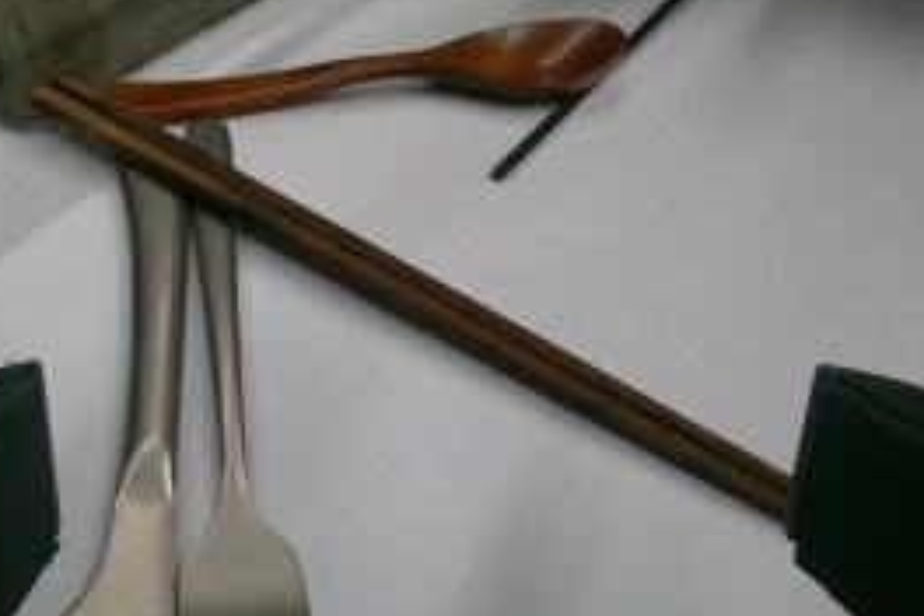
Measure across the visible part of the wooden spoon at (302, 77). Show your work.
Physical span ≈ 17.3 cm
Edges: (100, 93), (620, 53)
Apparent span = √((620 - 100)² + (93 - 53)²) = 522 px
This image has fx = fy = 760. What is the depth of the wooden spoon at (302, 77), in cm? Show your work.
Distance = focal length × physical span / apparent span = 760 × 17.3 / 522 = 25.2 cm
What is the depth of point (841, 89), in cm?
30.0
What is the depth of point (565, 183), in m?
0.237
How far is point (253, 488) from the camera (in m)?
0.155
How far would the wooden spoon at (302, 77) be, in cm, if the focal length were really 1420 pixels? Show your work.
Distance = focal length × physical span / apparent span = 1420 × 17.3 / 522 = 47.1 cm
